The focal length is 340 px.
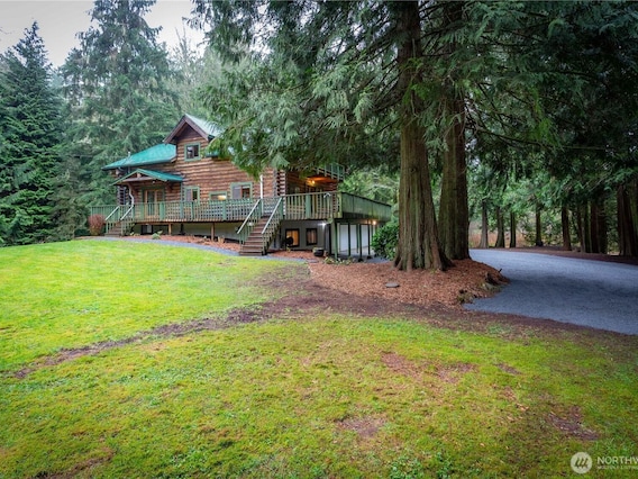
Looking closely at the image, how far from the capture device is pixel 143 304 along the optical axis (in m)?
6.81

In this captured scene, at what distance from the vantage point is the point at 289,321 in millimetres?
5817

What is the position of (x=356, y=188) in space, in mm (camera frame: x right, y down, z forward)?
(3160, -4316, 28532)

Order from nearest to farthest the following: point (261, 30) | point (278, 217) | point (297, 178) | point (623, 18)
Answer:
point (623, 18) → point (261, 30) → point (278, 217) → point (297, 178)

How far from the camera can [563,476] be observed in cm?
221

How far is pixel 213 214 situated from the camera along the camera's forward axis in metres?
19.3

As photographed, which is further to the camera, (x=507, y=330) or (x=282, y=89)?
(x=282, y=89)

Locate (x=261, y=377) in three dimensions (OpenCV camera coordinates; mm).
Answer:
(-619, 1468, 3589)

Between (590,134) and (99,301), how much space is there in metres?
12.4

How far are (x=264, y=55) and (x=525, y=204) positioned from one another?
19.7 meters

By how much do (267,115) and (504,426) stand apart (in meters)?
7.32

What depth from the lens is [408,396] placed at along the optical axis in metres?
3.23

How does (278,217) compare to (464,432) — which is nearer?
(464,432)

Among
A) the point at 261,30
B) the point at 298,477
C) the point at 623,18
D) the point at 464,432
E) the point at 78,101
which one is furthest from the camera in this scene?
the point at 78,101

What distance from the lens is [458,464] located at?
7.57 feet

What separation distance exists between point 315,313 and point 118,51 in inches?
1355

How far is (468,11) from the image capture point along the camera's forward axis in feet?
21.9

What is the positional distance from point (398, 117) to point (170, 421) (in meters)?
8.70

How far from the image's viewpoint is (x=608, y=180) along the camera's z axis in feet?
47.0

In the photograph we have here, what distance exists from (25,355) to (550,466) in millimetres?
5515

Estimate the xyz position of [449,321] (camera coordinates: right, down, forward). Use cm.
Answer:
(233, 145, 605)

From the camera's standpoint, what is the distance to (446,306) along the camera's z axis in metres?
7.14

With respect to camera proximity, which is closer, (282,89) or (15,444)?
(15,444)
